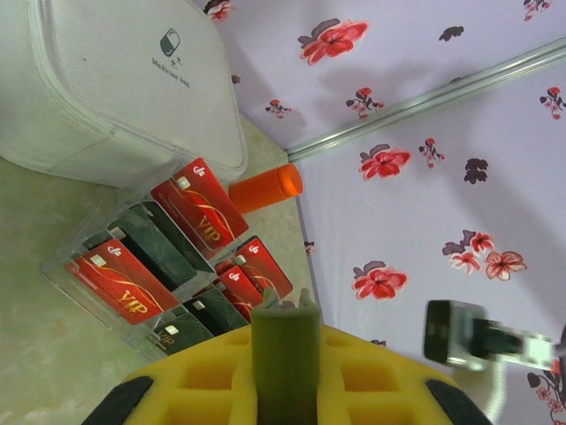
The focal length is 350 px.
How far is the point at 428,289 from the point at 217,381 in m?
0.732

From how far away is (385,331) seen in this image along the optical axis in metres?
0.735

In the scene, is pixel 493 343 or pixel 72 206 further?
pixel 72 206

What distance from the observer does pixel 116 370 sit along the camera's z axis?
0.981ft

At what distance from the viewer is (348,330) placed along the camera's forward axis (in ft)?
2.519

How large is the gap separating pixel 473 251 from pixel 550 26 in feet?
1.468

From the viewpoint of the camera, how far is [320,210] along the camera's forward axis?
86.0 cm

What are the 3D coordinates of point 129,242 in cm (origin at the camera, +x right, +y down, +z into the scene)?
(-12.9, 2.5, 29.1)

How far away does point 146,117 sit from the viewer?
0.295 meters

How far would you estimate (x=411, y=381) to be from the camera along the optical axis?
0.201 ft

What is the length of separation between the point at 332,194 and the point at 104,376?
2.147ft

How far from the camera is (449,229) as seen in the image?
725 millimetres

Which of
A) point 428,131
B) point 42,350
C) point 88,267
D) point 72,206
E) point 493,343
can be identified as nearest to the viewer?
point 493,343

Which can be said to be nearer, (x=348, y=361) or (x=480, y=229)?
(x=348, y=361)

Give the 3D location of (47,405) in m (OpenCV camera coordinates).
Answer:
(-0.168, 0.138, 0.245)

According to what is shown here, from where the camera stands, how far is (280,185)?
0.523 meters

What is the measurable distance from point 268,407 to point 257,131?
727 millimetres

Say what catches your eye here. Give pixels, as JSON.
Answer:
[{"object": "clear plastic tray", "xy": [62, 270]}]
